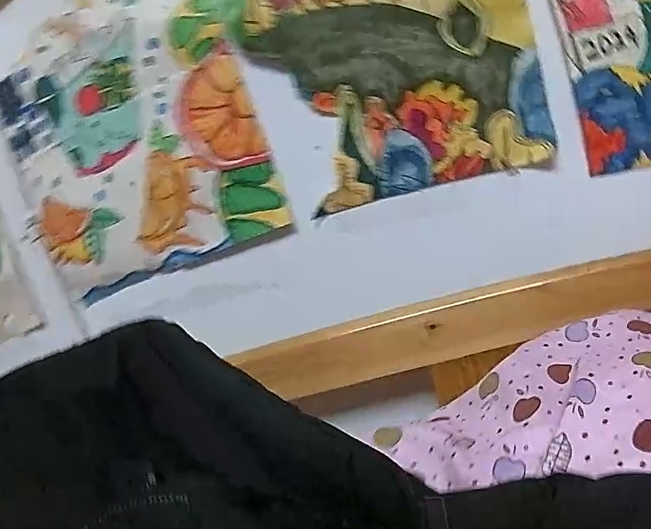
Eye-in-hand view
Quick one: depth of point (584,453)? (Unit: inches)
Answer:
About 8.4 inches from the camera.
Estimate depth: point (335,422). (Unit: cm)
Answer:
About 47.3 centimeters.
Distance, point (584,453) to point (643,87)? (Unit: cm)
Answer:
About 37.3 centimeters.
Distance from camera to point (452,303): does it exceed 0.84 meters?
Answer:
no
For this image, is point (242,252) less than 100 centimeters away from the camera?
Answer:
yes
